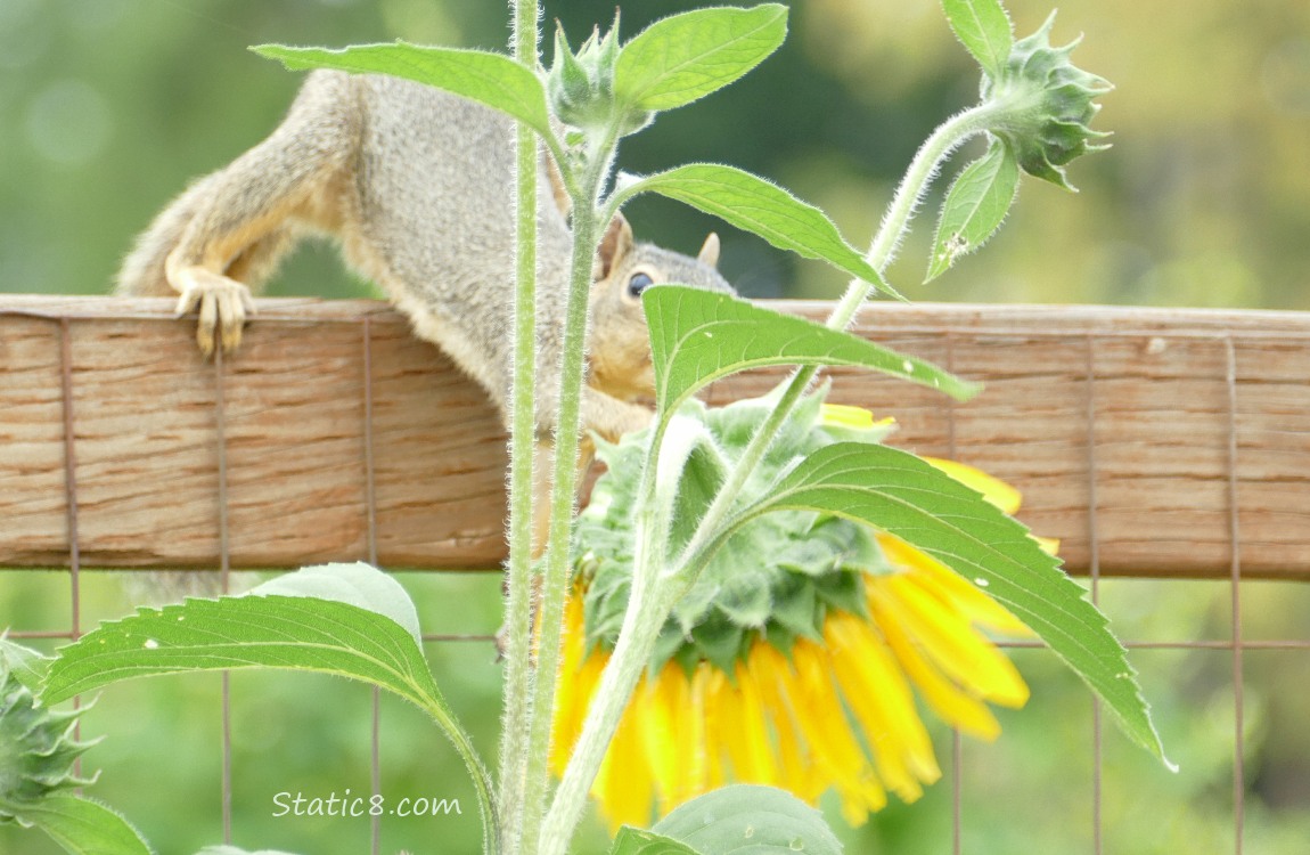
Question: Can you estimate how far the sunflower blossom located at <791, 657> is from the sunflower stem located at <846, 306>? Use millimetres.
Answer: Looks like 160 mm.

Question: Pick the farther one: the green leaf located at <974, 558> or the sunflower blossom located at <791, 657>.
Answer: It would be the sunflower blossom.

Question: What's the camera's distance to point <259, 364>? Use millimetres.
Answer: Roughly 1023 mm from the viewpoint.

